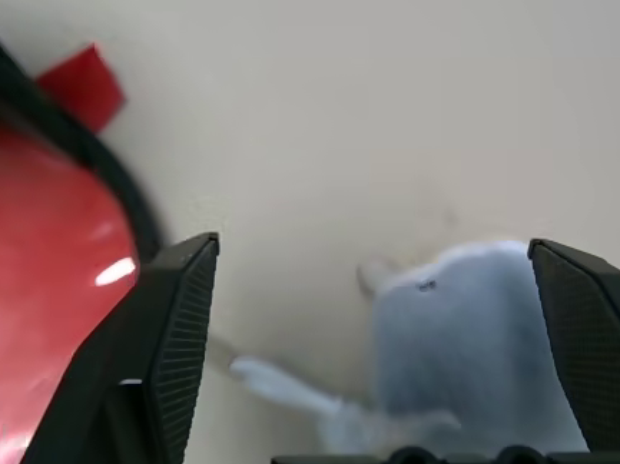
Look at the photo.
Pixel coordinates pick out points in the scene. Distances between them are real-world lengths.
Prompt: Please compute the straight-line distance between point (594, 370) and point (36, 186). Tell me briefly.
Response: About 20.2 cm.

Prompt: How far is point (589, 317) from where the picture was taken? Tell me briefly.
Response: 10.1 cm or so.

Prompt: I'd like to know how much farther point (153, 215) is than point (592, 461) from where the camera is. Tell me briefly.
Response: Something like 15.8 cm.

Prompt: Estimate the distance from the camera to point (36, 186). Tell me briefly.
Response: Around 22.2 cm.

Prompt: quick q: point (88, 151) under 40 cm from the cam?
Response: yes

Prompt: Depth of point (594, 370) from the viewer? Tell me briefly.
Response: About 9.9 cm.

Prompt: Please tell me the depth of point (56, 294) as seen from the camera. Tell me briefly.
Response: I'd estimate 21.6 cm.

